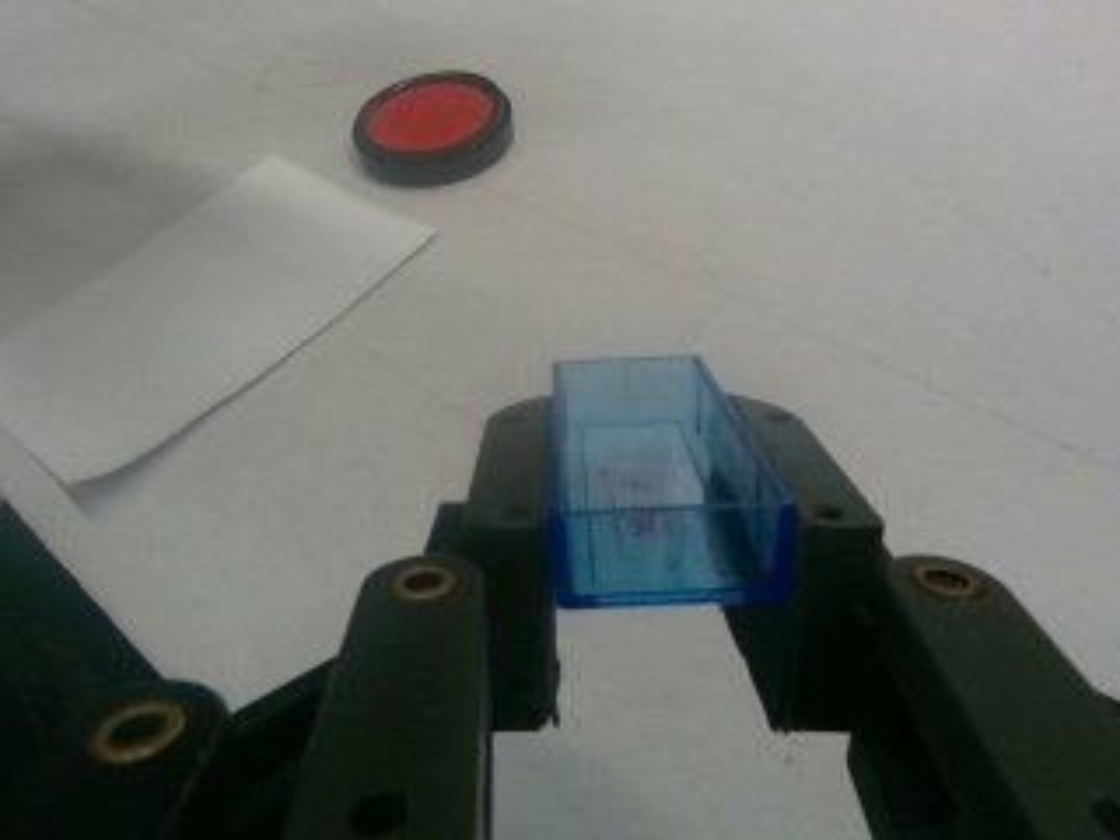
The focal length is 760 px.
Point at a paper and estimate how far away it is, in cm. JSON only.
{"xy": [239, 285], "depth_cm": 28.6}
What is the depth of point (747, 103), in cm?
33.4
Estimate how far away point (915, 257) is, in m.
0.27
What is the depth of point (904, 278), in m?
0.26
